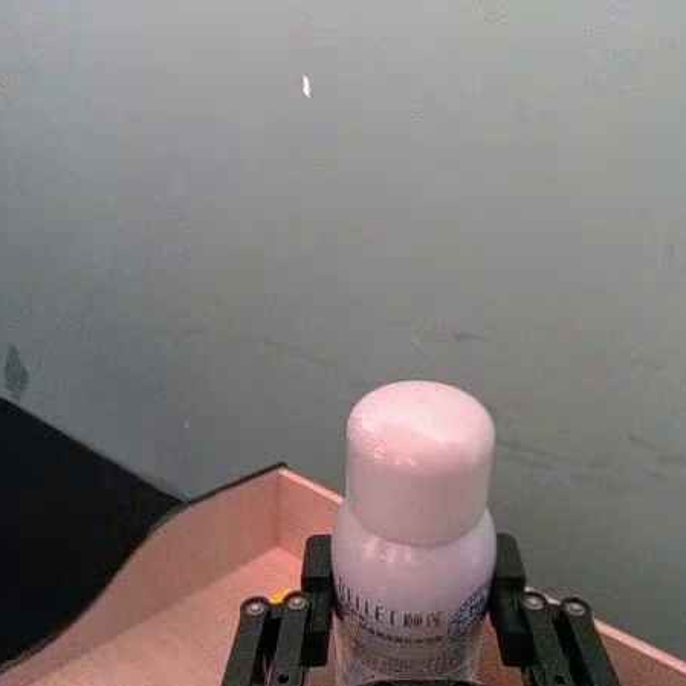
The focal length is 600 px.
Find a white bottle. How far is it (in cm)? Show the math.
Position in the image: (414, 533)
Opposite edges: (333, 535), (494, 535)
Size in the image = 494 − 333 = 161 px
True size ≈ 3.8 cm
Distance from the camera = focal length × true size / size in the image = 600 × 3.8 / 161 = 14.2 cm
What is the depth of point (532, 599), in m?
0.141
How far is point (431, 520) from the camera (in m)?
0.129
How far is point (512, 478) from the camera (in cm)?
36.3
